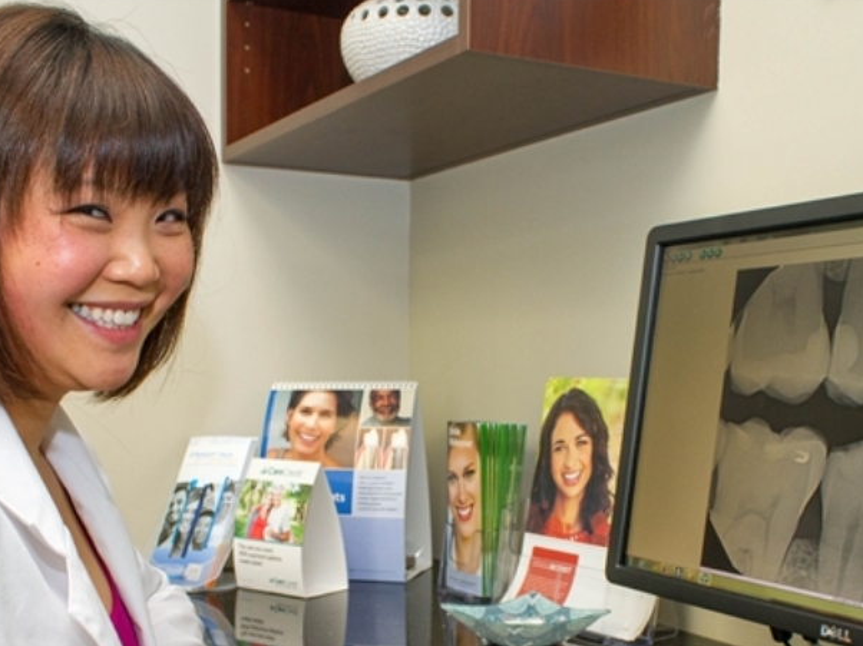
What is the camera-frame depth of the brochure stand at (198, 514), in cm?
155.2
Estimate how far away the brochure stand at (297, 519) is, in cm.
147.1
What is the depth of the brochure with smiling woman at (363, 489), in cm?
158.5
